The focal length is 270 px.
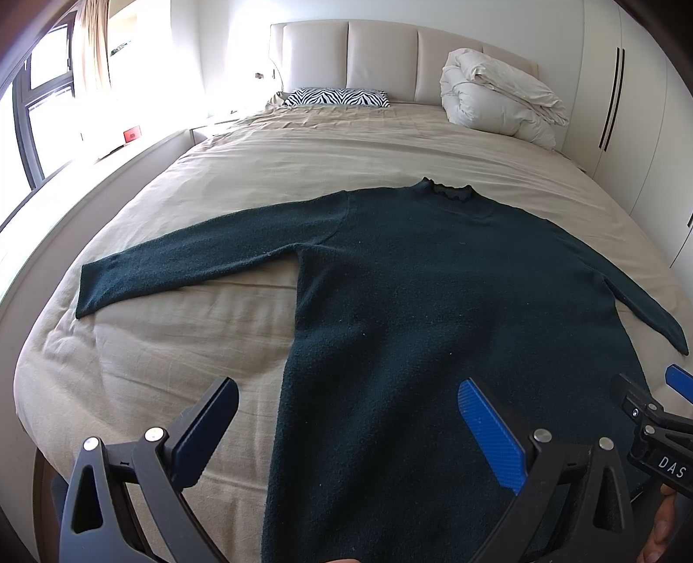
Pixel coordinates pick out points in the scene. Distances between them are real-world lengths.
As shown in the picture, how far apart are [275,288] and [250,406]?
0.124 metres

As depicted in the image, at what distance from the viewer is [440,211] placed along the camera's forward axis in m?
0.379

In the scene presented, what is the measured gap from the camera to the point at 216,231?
0.335m

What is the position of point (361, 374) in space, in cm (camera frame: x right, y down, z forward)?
(1.2, 7.2, 19.9)

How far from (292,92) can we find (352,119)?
0.703 metres

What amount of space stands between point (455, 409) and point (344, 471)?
0.095 meters

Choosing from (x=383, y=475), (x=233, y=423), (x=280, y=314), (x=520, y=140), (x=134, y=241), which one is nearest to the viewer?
(x=383, y=475)

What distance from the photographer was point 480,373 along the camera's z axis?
0.197m

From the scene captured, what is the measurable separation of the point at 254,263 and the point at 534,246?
38.0 centimetres

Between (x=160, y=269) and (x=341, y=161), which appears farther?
(x=341, y=161)

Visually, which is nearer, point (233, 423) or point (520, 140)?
point (233, 423)

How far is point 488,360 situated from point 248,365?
0.682 feet

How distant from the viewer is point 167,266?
0.927ft

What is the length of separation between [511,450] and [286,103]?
166.4 cm

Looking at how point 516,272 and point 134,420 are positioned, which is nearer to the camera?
point 134,420

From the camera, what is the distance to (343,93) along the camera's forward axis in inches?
49.76

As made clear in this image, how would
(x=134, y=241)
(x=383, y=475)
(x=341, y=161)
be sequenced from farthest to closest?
(x=341, y=161) > (x=134, y=241) > (x=383, y=475)

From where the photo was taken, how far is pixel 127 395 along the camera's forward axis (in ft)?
0.546

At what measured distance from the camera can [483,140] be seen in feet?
2.798

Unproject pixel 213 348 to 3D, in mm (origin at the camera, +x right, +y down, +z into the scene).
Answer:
(-120, 59, 214)

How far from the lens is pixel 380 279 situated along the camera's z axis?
0.890 ft

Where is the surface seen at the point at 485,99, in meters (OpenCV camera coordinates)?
(0.644, -0.868, 0.919)

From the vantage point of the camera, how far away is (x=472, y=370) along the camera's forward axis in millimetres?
199
